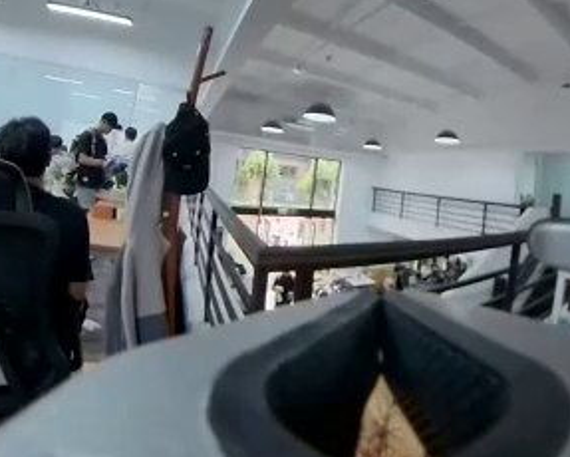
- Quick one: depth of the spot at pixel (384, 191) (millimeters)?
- 6996 millimeters
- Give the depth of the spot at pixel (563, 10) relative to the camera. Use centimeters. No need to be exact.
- 199 centimeters
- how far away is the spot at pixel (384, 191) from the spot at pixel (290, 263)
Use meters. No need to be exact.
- 6.52 meters
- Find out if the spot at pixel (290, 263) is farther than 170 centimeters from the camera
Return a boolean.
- False
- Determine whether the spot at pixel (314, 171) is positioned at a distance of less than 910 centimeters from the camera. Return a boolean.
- True
